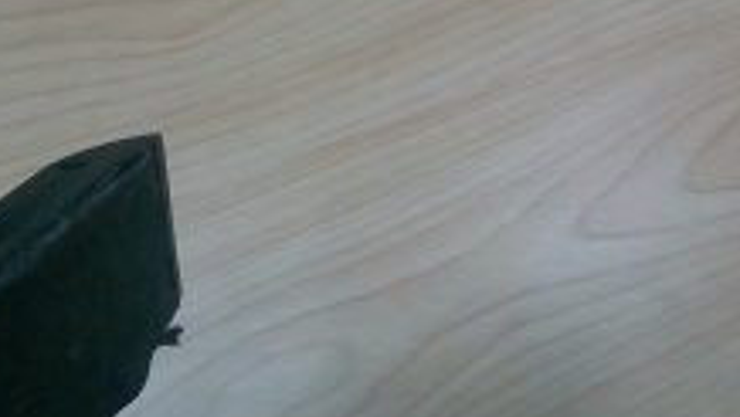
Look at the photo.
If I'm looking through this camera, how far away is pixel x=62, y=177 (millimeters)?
Approximately 80 millimeters.
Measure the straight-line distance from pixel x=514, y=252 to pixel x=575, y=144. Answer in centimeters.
Estimated: 3.4 centimeters.
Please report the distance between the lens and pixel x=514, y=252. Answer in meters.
I'd say 0.148 meters.
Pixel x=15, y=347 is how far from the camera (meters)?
Somewhere near 0.066 meters.
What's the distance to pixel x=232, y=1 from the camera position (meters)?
About 0.194 meters from the camera.
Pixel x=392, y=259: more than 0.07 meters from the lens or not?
Yes
